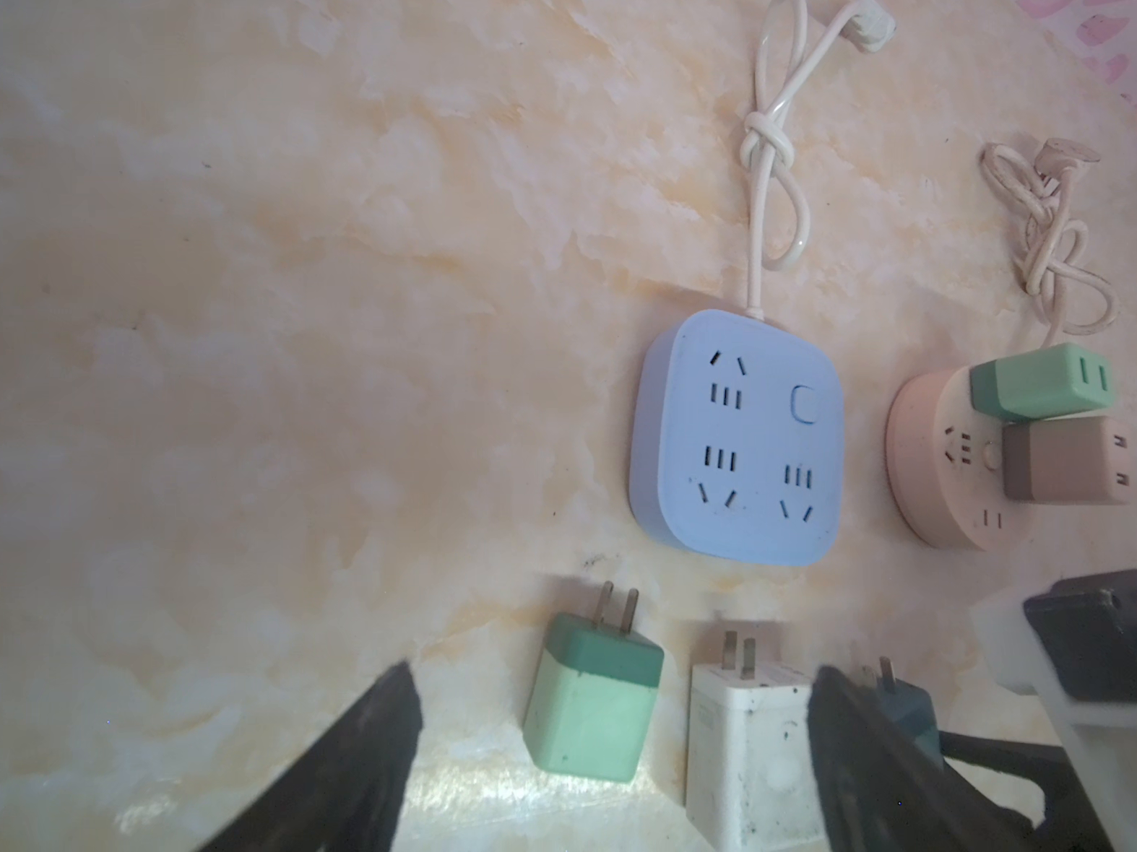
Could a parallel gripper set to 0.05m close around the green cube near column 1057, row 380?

yes

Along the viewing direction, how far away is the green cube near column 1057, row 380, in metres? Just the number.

0.237

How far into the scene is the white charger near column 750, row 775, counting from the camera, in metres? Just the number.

0.186

